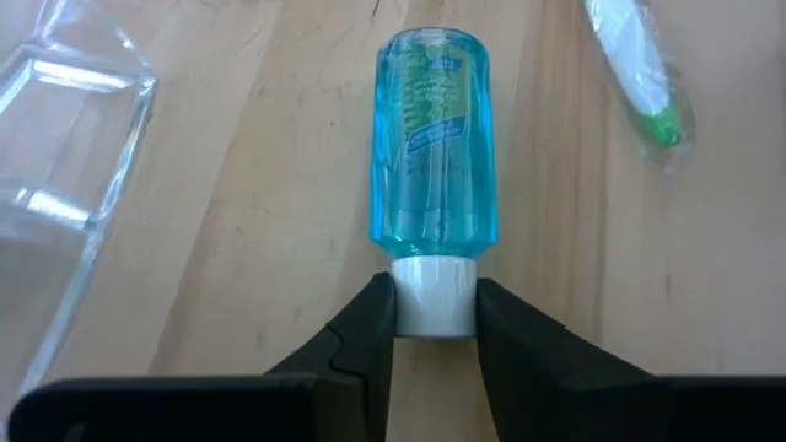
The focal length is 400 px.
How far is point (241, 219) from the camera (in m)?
0.123
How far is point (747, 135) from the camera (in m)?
0.129
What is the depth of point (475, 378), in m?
0.109
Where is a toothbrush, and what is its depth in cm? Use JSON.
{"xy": [626, 36], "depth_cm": 13.0}
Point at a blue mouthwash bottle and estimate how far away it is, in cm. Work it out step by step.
Position in the image: (435, 231)
Edge pixels: (434, 28), (434, 337)
Apparent span = 337 − 28 = 309 px
Physical span ≈ 8.4 cm
Distance = focal length × physical span ÷ apparent span = 400 × 8.4 ÷ 309 = 10.9 cm
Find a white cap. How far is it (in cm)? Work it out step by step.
Position in the image: (435, 280)
Edge pixels: (434, 255), (434, 337)
Apparent span = 337 − 255 = 82 px
Physical span ≈ 2.0 cm
Distance = focal length × physical span ÷ apparent span = 400 × 2.0 ÷ 82 = 9.8 cm
